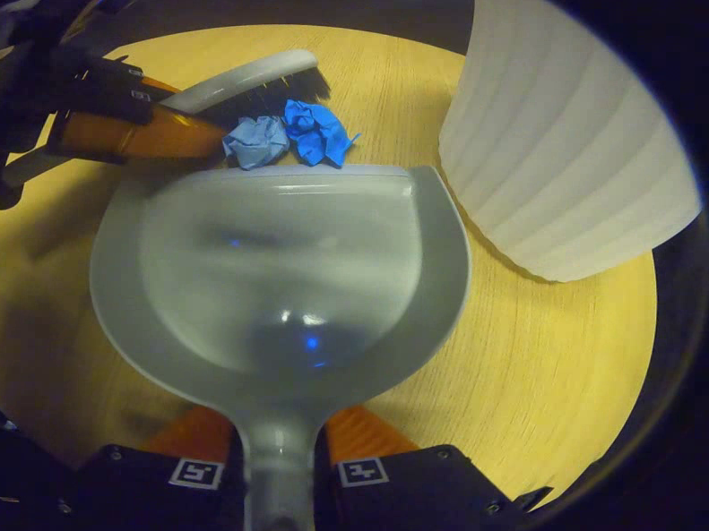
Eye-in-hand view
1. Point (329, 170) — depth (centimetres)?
~18.0cm.
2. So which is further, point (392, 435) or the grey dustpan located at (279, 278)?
The grey dustpan located at (279, 278).
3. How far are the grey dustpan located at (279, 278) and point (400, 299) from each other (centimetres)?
~7.1cm.
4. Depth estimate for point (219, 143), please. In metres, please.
~0.169m.
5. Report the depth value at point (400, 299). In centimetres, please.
~16.5cm.
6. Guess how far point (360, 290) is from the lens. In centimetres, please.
~16.3cm.
